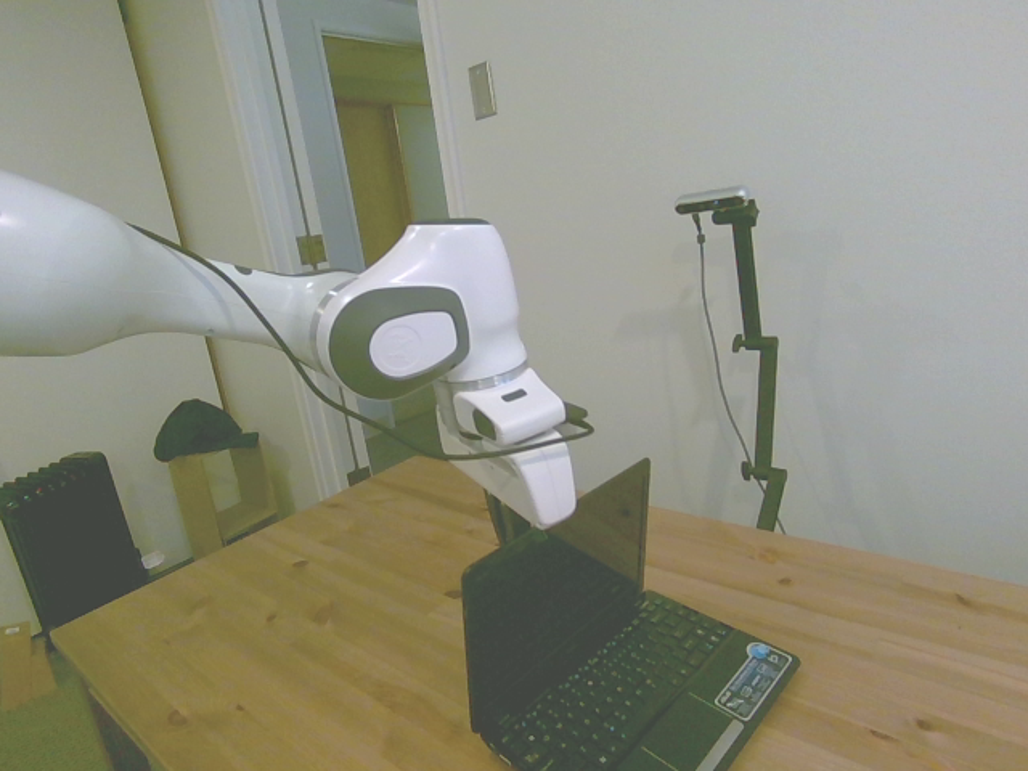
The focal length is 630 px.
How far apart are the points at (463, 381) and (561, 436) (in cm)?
9.4
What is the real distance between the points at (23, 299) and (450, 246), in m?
0.270
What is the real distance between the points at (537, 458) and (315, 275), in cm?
25.9
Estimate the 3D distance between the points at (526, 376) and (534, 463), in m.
0.084
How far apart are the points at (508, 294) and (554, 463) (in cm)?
14.3
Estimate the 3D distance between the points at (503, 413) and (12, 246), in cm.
32.4
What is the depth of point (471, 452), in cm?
60.4
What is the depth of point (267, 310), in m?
0.531
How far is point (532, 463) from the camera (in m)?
0.501
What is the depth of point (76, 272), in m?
0.361
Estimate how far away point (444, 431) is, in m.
0.654
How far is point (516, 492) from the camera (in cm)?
53.9
